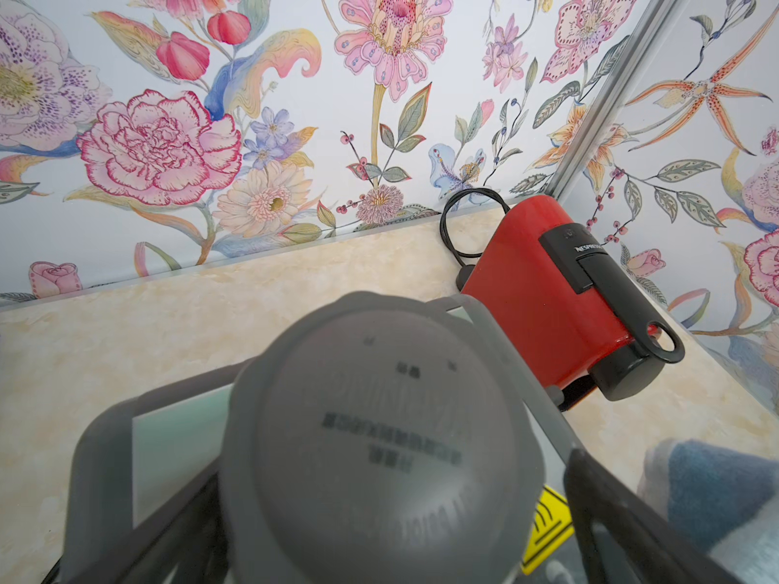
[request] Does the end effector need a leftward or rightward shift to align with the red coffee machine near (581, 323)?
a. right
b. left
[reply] a. right
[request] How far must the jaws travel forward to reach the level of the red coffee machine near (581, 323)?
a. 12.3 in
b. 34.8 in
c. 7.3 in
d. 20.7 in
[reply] c. 7.3 in
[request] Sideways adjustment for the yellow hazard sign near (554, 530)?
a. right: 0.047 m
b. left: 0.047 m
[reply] a. right: 0.047 m
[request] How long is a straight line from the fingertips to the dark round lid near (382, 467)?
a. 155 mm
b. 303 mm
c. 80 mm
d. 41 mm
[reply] d. 41 mm
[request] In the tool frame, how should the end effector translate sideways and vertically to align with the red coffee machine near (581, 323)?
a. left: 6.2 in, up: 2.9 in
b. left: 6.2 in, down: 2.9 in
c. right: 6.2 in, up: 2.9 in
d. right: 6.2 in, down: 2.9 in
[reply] d. right: 6.2 in, down: 2.9 in
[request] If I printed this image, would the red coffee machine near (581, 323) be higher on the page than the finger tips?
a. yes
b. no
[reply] a. yes
